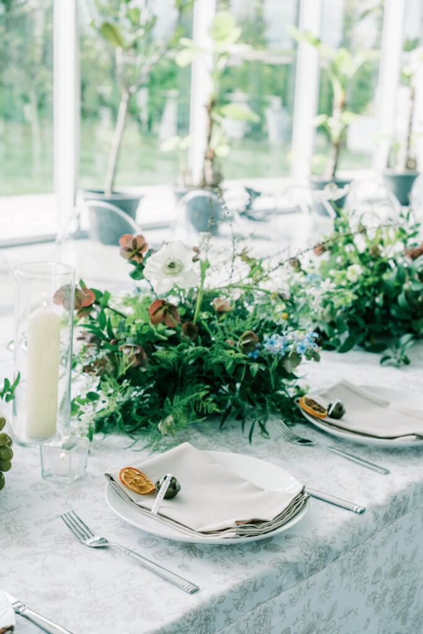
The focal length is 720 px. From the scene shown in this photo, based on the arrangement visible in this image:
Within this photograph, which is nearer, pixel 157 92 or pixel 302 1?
pixel 157 92

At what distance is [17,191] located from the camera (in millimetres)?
4668

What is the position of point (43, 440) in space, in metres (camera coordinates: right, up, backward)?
(-0.24, -0.18, -1.04)

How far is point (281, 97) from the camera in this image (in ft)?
21.1

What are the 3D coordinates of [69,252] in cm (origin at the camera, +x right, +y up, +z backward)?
(-40, 18, -204)

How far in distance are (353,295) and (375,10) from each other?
6.44m

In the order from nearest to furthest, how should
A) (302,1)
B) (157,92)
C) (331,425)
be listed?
(331,425), (157,92), (302,1)

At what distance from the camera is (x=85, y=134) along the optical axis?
4.95 m

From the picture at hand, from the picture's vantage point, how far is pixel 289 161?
6.68 meters

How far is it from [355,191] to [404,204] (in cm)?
355

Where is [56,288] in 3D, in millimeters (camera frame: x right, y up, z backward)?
(-214, 40, -991)

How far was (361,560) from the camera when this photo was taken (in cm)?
102

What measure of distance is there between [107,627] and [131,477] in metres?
0.27

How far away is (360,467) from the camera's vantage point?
44.4 inches

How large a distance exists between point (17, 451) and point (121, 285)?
82cm

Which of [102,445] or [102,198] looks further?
[102,198]

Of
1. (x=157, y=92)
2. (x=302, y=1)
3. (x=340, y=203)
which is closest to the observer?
(x=340, y=203)

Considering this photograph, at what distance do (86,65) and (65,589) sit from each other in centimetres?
450

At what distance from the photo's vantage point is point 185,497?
97cm

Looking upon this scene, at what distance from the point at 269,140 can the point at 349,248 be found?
477 cm

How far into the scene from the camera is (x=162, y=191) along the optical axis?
225 inches

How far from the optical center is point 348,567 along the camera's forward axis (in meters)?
0.99

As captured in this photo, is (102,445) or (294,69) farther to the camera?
(294,69)
